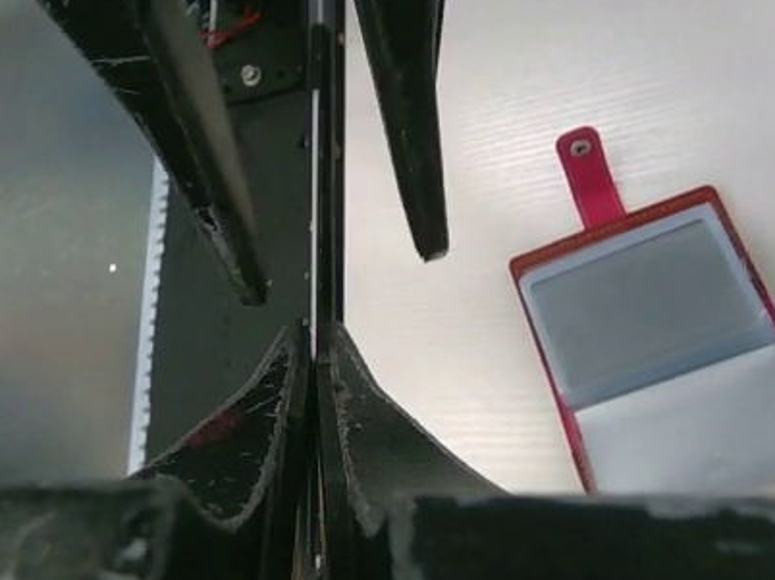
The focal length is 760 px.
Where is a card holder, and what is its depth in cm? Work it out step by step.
Pixel: (689, 392)
Edges: (561, 413), (771, 302)
Apparent size = sqrt((771 - 561)^2 + (413 - 302)^2) = 238 px
Actual size: about 10.3 cm
Distance = focal length * actual size / apparent size = 760 * 10.3 / 238 = 32.9 cm
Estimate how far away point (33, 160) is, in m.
0.58
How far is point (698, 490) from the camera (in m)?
0.30
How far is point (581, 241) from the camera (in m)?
0.37
